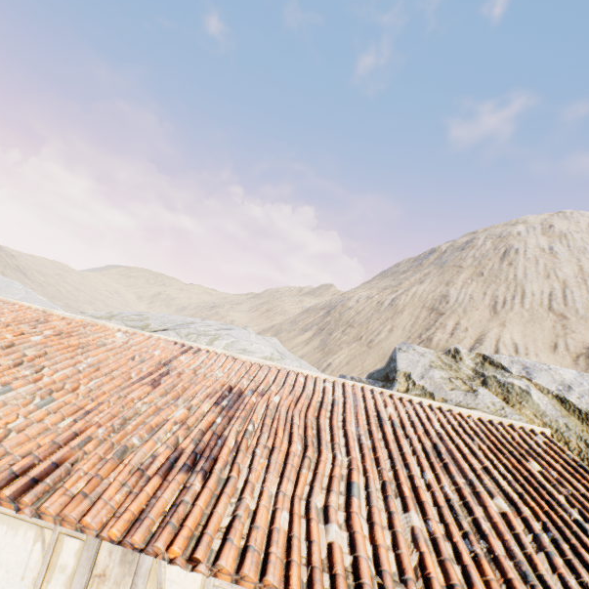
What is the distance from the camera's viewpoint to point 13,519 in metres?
3.34

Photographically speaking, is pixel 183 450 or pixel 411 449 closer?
pixel 183 450

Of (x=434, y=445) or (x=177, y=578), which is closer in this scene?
(x=177, y=578)

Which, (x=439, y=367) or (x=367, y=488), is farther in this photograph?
(x=439, y=367)

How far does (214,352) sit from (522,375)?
42.4ft

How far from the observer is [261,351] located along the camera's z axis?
19.1 metres

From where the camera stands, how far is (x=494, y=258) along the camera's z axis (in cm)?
5435

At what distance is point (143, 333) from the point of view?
670 centimetres

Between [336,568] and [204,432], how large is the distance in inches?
82.1

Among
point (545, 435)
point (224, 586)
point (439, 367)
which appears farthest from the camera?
point (439, 367)

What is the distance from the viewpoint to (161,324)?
60.7 ft

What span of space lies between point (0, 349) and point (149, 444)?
137 inches

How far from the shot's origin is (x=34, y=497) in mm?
2542

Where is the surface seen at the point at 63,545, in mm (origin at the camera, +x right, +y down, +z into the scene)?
(-2439, 2658, 3260)

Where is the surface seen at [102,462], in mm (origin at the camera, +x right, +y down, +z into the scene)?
(-1898, 1660, 3043)

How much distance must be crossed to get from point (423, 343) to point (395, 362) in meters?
24.0

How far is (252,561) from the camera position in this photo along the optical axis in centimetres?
242

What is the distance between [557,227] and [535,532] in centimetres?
7341

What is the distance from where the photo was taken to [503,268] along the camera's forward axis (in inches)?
1972

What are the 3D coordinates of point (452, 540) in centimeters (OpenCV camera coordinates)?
(151, 236, 304)

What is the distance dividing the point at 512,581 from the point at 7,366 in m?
6.35

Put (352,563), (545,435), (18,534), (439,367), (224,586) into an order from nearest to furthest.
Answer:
1. (352,563)
2. (224,586)
3. (18,534)
4. (545,435)
5. (439,367)

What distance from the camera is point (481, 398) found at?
12.2m
